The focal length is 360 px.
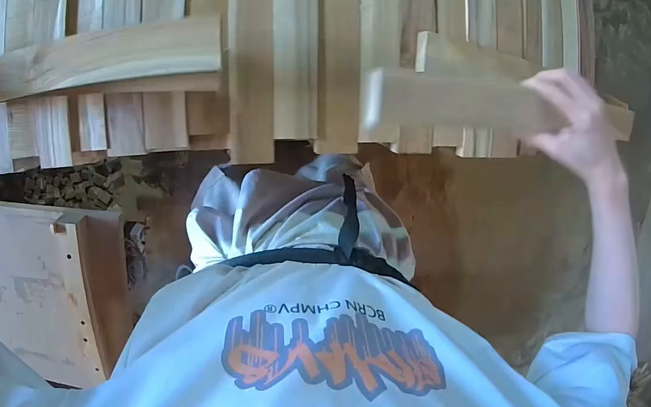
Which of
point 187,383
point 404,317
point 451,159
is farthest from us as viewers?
point 451,159

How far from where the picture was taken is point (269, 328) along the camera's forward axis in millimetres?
295

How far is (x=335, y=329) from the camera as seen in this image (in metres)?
0.289

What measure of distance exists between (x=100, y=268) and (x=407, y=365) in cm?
53.2

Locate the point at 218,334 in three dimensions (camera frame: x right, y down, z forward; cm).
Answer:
(-8.8, 11.0, 28.0)

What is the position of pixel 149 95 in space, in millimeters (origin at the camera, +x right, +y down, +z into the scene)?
(-184, -115, 339)

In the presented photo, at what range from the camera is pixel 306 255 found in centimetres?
42.9

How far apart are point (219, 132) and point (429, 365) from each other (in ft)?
1.020

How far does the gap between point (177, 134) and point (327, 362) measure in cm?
27.1

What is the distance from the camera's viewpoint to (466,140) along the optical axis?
0.428 meters

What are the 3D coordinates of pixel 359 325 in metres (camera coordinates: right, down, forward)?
(0.031, 0.107, 0.308)

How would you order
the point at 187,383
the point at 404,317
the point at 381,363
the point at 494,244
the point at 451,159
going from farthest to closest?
the point at 494,244
the point at 451,159
the point at 404,317
the point at 381,363
the point at 187,383

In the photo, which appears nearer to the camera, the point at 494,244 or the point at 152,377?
the point at 152,377

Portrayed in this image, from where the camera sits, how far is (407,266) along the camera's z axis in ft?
1.660

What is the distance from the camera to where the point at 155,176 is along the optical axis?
1266 mm

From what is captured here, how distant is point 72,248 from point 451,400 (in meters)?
0.570

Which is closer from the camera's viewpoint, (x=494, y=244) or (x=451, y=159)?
(x=451, y=159)

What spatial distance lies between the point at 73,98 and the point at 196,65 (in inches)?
6.98

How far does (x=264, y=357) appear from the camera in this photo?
0.863 ft

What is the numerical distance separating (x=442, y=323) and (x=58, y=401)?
361mm

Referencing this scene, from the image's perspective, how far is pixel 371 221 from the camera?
0.491 m

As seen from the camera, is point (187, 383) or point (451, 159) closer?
point (187, 383)

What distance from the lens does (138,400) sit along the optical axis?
0.211m
